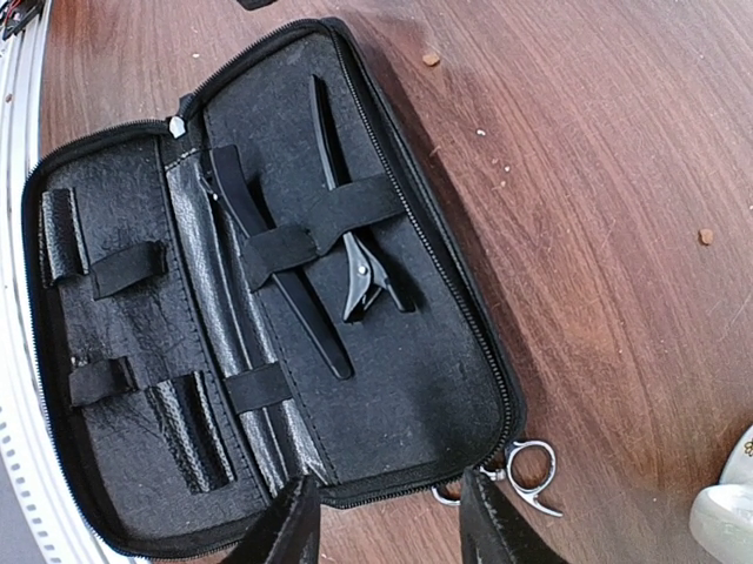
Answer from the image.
Q1. If only the left half of the picture were kept, would the scissors at (530, 494) be cropped out?
A1. Yes.

Q2. If grasping right here misses the scissors at (530, 494), was the gripper too far to the right or left in the camera view?
A2. Left.

